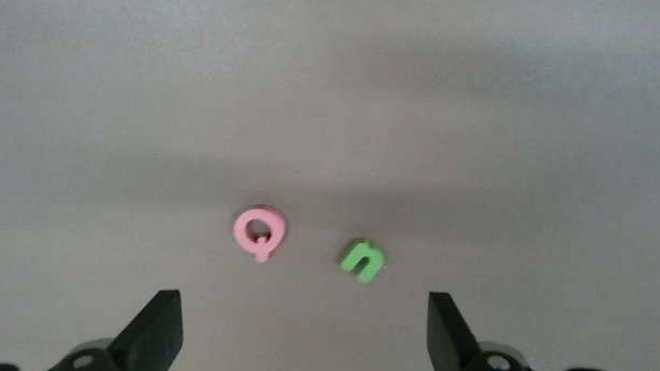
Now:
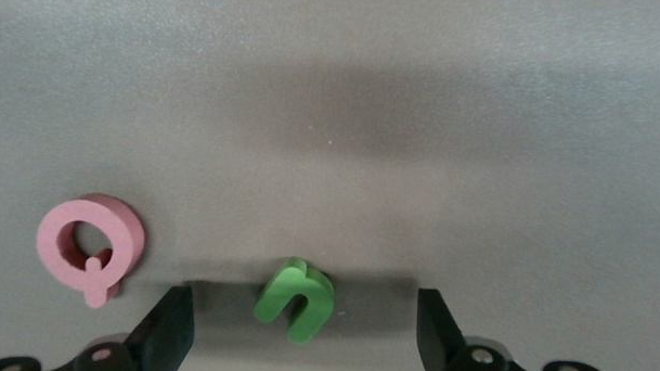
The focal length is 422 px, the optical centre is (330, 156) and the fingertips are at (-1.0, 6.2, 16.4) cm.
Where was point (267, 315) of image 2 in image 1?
[347, 267]
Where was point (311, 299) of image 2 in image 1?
[372, 259]
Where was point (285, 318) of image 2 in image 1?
[356, 269]
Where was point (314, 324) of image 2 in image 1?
[373, 271]
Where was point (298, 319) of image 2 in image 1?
[364, 269]
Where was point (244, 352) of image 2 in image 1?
[333, 286]
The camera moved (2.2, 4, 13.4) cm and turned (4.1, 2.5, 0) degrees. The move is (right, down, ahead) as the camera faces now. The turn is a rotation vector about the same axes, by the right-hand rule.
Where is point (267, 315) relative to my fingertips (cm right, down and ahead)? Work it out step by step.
Same point in image 1: (347, 267)
Lens distortion: small
With the camera's turn undone = (347, 267) rotated by (-4.1, -2.5, 0) degrees = (329, 300)
Shift in x = 329 - 267 = 62 px
Pixels from centre = 329 - 330 = -1 px
Depth = (focal length * move right - pixels from centre * move ahead) / shift = (422 * 2.2 - (-1) * 13.4) / 62 = (928.4 - (-13.4)) / 62 = 941.8 / 62 = 15.2 cm
Right of the camera = (x - centre x) * depth / focal length = (267 - 330) * 15.2 / 422 = -2.3 cm
Down from the camera = (y - centre y) * depth / focal length = (315 - 156) * 15.2 / 422 = 5.7 cm
From the fingertips = (right, down, depth) - fingertips = (-2.3, 5.7, 15.2) - (-1.0, 6.2, 16.4) = (-1.3, -0.5, -1.2) cm
Between the fingers? yes
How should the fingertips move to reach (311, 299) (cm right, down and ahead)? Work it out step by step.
Same point in image 1: (372, 259)
Lens distortion: small
With the camera's turn undone = (372, 259) rotated by (-4.1, -2.5, 0) degrees = (354, 291)
Shift in x = 354 - 311 = 43 px
Pixels from centre = 354 - 330 = 24 px
Depth = (focal length * move right - pixels from centre * move ahead) / shift = (422 * 2.2 - 24 * 13.4) / 43 = (928.4 - 321.6) / 43 = 606.8 / 43 = 14.1 cm
Right of the camera = (x - centre x) * depth / focal length = (311 - 330) * 14.1 / 422 = -0.6 cm
Down from the camera = (y - centre y) * depth / focal length = (299 - 156) * 14.1 / 422 = 4.8 cm
From the fingertips = (right, down, depth) - fingertips = (-0.6, 4.8, 14.1) - (-1.0, 6.2, 16.4) = (0.4, -1.4, -2.3) cm
Between the fingers? maybe
